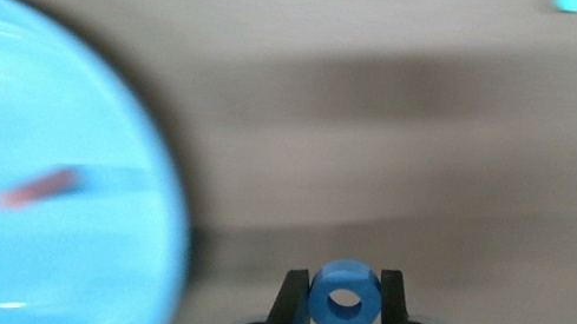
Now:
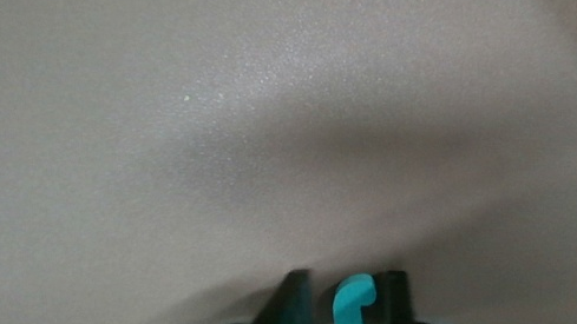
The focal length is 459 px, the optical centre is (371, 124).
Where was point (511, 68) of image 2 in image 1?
out of view
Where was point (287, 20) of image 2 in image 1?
out of view
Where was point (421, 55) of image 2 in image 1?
out of view
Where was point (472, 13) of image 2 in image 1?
out of view
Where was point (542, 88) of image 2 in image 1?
out of view
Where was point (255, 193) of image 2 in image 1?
out of view
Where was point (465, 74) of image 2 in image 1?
out of view
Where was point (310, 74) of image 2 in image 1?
out of view
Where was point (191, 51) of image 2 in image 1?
out of view
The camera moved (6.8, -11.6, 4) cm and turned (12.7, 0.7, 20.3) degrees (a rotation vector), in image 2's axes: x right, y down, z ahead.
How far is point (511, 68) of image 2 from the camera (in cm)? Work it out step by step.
Match in image 1: out of view, so can't triangulate
Depth by eye ~ 16.1 cm
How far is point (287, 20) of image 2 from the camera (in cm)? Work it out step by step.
Match in image 1: out of view, so can't triangulate
Depth by eye ~ 15.8 cm
